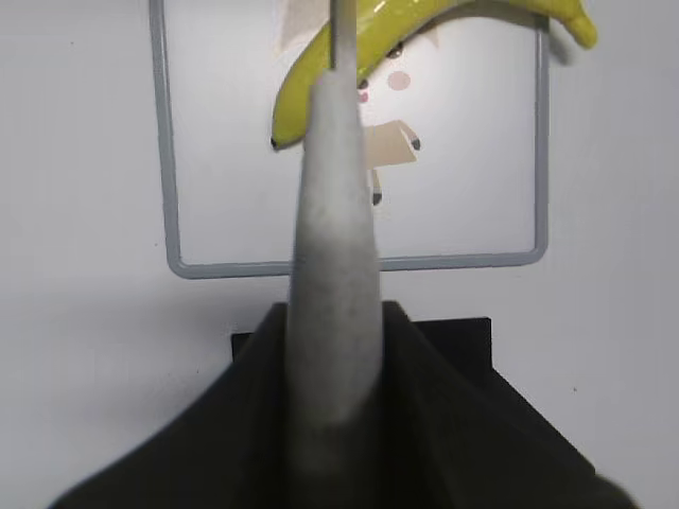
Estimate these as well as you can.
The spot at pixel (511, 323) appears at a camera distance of 321 millimetres.
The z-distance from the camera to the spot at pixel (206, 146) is 291 millimetres.
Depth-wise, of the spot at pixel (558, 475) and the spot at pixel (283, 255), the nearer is the spot at pixel (558, 475).
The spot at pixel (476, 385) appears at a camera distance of 289 millimetres.
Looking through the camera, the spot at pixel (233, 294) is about 307 millimetres away.
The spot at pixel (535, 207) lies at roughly 308 millimetres from the camera.
